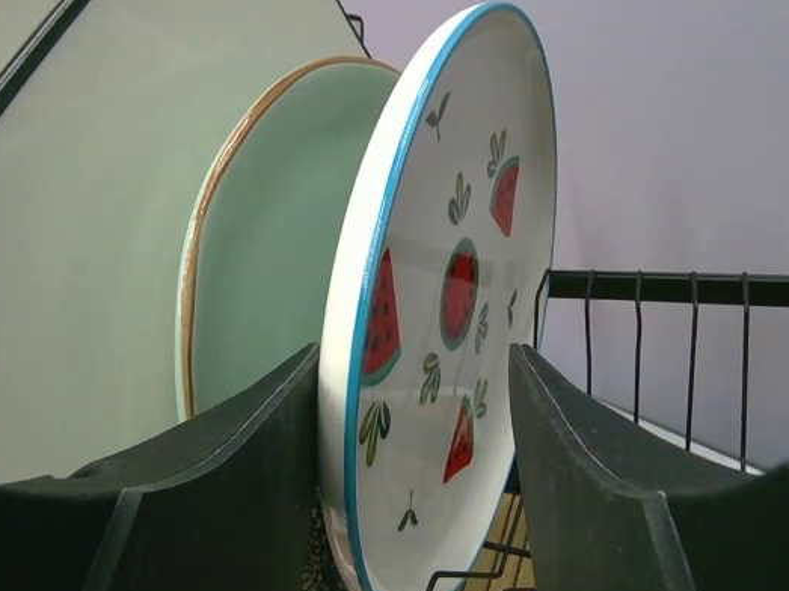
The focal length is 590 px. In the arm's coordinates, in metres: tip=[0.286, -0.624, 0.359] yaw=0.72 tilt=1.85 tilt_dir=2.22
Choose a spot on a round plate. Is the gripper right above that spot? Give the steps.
Round plate: at (442, 261)
Going straight down, the gripper lands at: (419, 357)
Error right in the picture: about 0.005 m
Error up in the picture: about 0.049 m
Picture right, in the arm's axes = (cos(yaw), sin(yaw)) = (cos(0.72), sin(0.72)) = (0.752, 0.659)
Picture up, in the arm's axes = (-sin(yaw), cos(yaw)) = (-0.659, 0.752)
Move = error right * picture right + error up * picture up = 0.005 * (0.752, 0.659) + 0.049 * (-0.659, 0.752) = (-0.029, 0.040) m
Target = tip + move = (0.286, -0.624) + (-0.029, 0.040) = (0.257, -0.584) m
Length of the move = sqrt((-0.029)^2 + 0.040^2) = 0.049 m
Lined up (within 0.02 m)? 0.049 >= 0.02, so no
